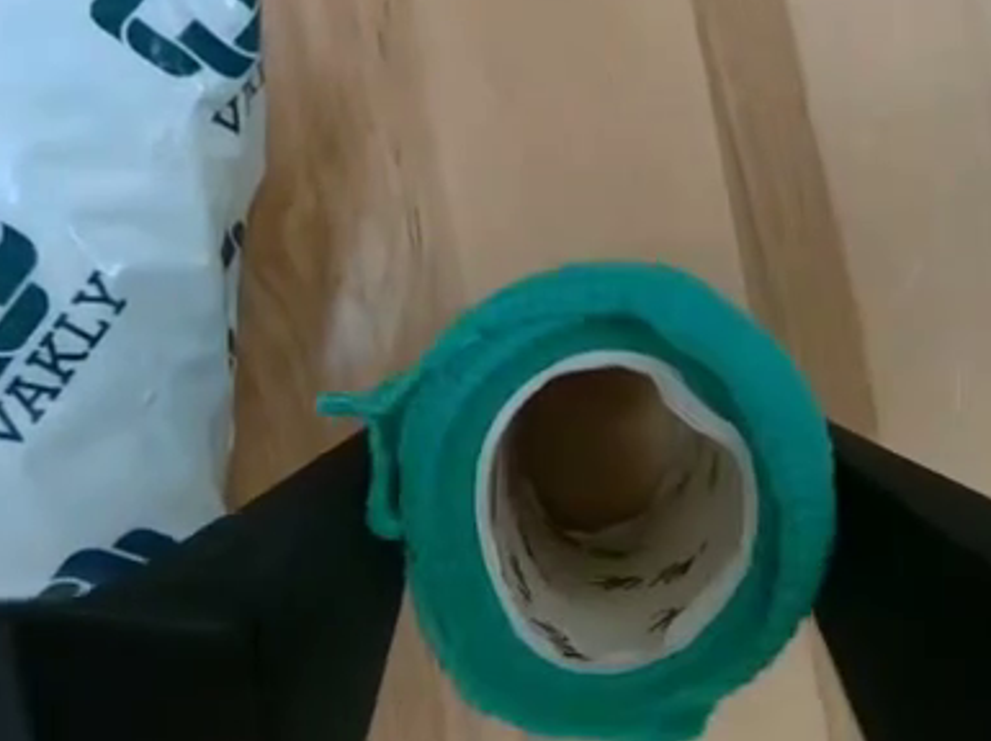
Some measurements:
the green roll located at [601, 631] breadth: 4.4 cm
